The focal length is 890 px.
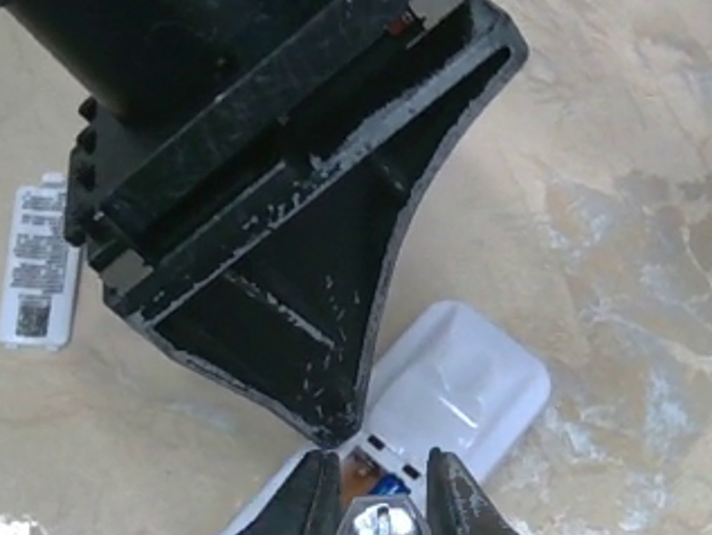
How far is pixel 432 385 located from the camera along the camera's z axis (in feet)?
0.88

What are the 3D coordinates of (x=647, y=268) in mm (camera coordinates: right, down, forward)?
(102, 1, 305)

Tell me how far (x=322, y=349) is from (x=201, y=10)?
8.6 cm

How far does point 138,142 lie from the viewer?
0.18 metres

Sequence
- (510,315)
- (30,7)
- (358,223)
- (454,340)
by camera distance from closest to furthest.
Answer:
(30,7) → (358,223) → (454,340) → (510,315)

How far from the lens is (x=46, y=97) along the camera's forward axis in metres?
0.34

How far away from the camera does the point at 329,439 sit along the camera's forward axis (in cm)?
23.7

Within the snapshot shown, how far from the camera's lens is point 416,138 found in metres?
0.19

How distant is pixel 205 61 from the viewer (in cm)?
17.3

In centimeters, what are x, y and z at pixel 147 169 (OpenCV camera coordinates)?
(-3.9, -1.8, 17.1)

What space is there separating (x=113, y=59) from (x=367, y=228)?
6.4 cm

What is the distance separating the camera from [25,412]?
28.2cm

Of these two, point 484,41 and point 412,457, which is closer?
point 484,41

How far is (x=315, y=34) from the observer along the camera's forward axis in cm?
16.6

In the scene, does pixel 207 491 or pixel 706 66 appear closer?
pixel 207 491

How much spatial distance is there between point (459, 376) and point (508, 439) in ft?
0.08

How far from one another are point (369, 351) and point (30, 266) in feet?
0.46

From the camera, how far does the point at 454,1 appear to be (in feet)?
0.56

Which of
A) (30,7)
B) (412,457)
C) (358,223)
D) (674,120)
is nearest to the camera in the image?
(30,7)

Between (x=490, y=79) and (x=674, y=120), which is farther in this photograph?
(x=674, y=120)

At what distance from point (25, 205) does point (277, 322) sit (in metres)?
0.14

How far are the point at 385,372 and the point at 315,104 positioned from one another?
0.384 ft

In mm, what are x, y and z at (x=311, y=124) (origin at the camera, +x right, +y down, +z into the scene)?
(-9, -28, 184)
